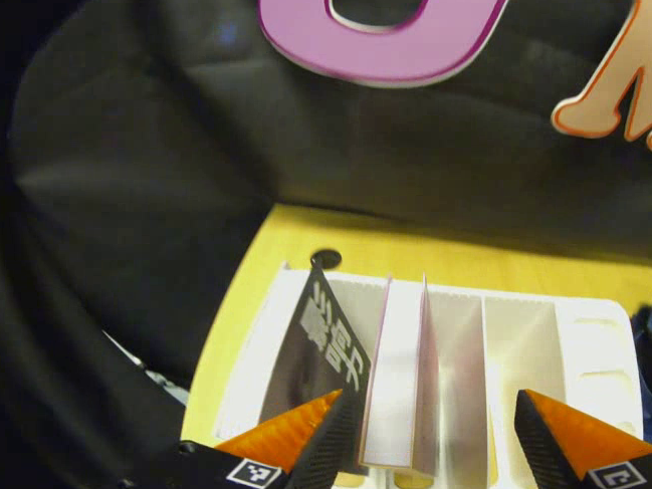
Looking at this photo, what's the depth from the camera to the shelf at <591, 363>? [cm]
21.5 centimeters
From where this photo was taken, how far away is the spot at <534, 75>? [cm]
26.4 centimeters
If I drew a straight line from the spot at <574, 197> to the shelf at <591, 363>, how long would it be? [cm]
34.2 centimeters
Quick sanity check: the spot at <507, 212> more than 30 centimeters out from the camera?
yes
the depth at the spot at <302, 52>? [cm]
31.8 centimeters
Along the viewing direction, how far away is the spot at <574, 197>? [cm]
41.0 centimeters
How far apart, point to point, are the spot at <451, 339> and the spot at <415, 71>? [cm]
34.8 centimeters
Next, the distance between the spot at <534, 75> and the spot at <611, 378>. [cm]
40.1 centimeters
